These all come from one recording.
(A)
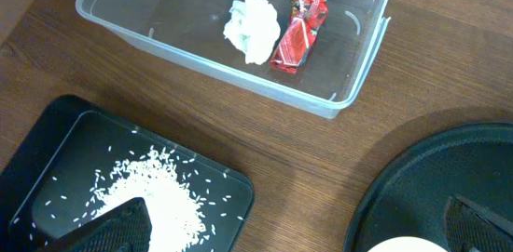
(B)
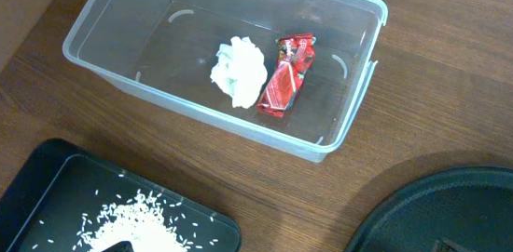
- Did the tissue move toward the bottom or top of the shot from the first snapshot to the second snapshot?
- Bottom
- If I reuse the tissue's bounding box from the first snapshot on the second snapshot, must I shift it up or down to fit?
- Down
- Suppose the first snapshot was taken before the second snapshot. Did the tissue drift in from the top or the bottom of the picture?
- The top
